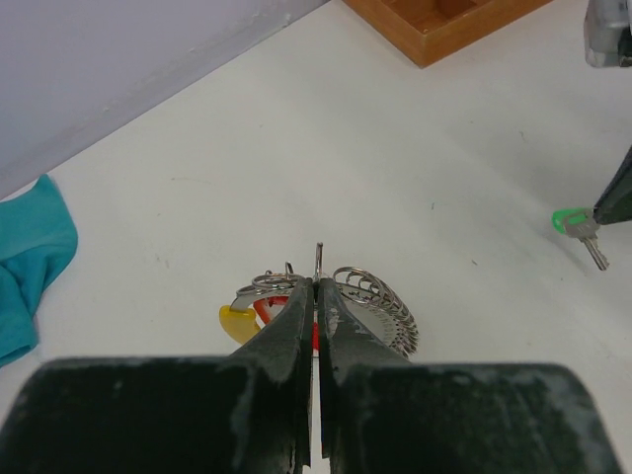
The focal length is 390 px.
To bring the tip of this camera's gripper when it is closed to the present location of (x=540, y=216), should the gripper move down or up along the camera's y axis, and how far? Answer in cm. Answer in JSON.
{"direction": "up", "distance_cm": 3.9}

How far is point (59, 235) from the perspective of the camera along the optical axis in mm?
462

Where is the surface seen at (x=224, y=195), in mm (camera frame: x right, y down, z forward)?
(-116, -49, 459)

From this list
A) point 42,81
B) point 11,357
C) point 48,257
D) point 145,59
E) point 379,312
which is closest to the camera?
point 379,312

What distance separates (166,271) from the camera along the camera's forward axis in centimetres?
42.1

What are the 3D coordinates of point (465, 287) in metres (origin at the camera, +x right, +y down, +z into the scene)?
(0.134, 0.048, 0.358)

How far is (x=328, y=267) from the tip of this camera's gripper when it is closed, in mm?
243

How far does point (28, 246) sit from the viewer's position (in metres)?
0.46

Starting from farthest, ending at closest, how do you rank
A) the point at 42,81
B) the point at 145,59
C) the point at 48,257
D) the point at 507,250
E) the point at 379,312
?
the point at 145,59
the point at 42,81
the point at 48,257
the point at 507,250
the point at 379,312

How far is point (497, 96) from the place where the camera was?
18.21 inches

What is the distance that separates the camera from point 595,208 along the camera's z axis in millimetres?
287

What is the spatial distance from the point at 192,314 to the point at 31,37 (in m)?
0.38

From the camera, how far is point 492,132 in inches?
17.22

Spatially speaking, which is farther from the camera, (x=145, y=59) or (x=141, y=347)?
(x=145, y=59)

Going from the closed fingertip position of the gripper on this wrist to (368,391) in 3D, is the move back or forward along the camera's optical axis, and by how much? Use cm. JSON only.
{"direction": "back", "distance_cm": 11.7}

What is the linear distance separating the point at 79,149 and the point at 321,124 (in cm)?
35.0

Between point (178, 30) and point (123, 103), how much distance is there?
0.426 feet

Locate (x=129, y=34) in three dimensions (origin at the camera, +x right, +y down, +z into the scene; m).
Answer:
(-0.252, -0.265, 0.500)

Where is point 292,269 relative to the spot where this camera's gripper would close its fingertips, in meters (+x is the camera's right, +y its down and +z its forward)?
(-0.028, 0.014, 0.245)

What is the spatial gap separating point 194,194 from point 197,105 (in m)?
0.16

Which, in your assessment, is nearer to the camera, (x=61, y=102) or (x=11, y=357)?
(x=11, y=357)

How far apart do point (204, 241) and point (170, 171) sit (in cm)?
12.6

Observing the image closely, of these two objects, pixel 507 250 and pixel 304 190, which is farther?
pixel 304 190

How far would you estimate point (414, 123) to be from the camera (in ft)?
1.52

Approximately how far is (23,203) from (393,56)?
0.53 meters

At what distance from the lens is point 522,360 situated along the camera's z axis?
32.0cm

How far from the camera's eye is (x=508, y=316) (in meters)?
0.34
